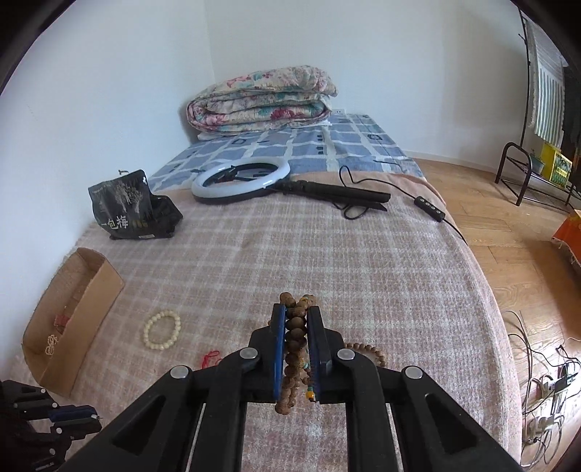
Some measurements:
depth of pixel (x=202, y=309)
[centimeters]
26.9 cm
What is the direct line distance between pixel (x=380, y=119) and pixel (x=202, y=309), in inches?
61.7 in
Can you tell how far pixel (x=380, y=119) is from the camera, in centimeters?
125.3 cm
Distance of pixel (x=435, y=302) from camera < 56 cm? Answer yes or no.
yes
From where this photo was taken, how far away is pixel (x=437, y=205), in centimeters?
39.4 cm
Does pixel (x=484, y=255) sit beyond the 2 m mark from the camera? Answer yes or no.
no
